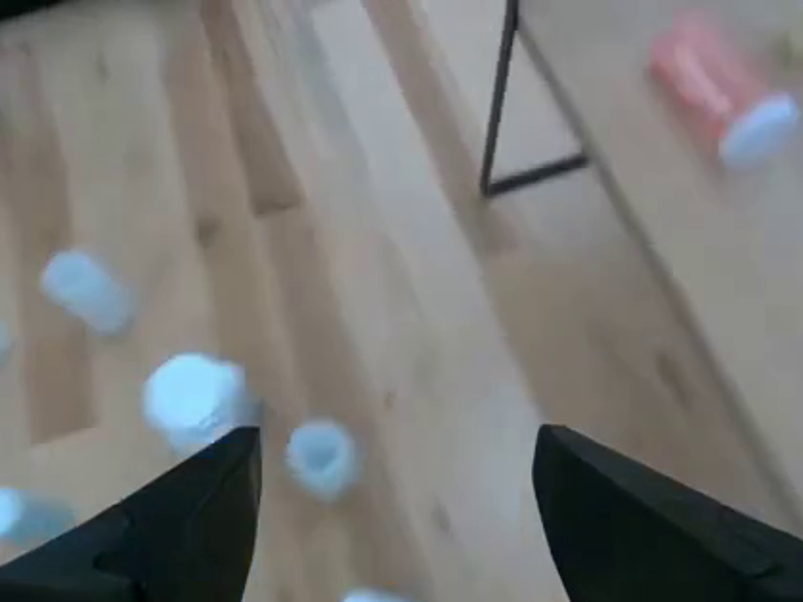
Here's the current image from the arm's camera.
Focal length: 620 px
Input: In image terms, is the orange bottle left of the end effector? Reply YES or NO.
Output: NO
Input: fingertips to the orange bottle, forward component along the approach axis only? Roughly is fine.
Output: 174 mm
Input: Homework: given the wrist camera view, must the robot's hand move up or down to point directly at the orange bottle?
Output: up
